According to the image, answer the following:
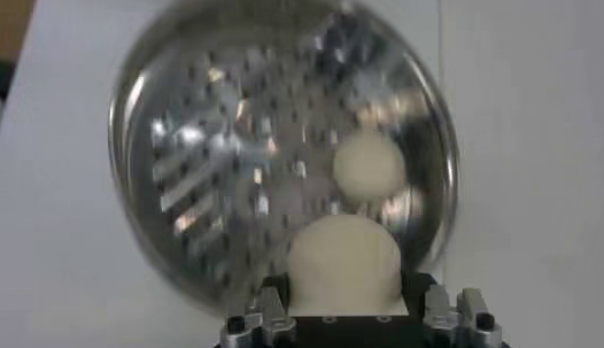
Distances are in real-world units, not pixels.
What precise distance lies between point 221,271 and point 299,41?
0.25 m

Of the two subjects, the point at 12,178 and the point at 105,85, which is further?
the point at 105,85

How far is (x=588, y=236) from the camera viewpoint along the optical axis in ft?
2.02

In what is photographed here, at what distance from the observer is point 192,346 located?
1.421 ft

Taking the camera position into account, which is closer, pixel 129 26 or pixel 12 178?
pixel 12 178

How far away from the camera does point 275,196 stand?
0.36 meters

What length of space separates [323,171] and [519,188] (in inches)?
16.51

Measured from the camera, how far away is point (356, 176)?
36.4 cm

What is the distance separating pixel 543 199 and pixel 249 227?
1.792ft

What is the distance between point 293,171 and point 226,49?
5.32 inches

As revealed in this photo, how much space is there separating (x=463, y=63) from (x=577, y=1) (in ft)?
1.32

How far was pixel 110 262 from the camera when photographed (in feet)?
1.42

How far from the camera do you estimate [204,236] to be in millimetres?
330

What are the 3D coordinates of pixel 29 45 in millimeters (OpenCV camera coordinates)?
(-317, -149, 472)

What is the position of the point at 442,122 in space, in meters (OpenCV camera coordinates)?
(0.142, -0.052, 0.374)

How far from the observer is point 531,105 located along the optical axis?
0.69 metres

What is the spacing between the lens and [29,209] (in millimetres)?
423

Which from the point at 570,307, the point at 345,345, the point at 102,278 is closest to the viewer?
the point at 345,345

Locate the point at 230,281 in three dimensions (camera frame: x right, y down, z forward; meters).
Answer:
(-0.061, 0.093, 0.327)

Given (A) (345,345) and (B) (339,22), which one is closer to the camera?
(A) (345,345)

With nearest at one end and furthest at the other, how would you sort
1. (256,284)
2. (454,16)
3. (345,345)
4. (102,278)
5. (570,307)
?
(345,345)
(256,284)
(102,278)
(570,307)
(454,16)

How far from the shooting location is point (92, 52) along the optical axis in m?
0.49

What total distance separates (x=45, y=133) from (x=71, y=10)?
162mm
